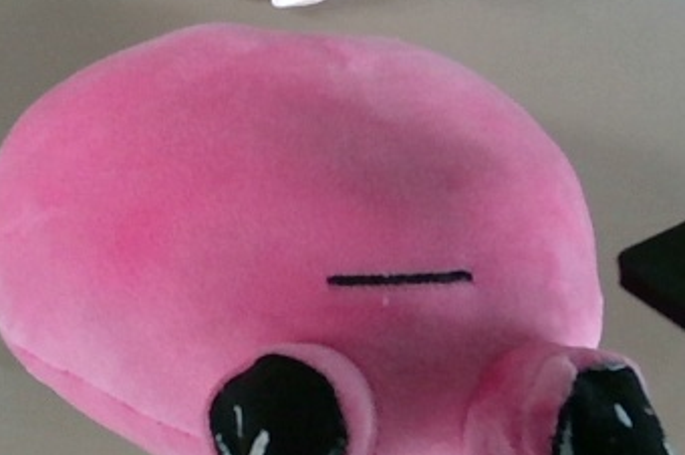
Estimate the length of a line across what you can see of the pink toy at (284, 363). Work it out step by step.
Actual size ≈ 12.4 cm
Opposite edges: (111, 428), (593, 250)
Apparent size = √((593 - 111)² + (428 - 250)²) = 514 px
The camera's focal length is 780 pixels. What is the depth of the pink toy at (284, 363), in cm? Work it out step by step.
Distance = focal length · actual size / apparent size = 780 · 12.4 / 514 = 18.8 cm
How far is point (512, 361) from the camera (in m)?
0.17
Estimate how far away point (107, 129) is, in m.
0.19
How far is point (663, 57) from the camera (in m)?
0.51
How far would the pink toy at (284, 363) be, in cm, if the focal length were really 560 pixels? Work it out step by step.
Distance = focal length · actual size / apparent size = 560 · 12.4 / 514 = 13.5 cm
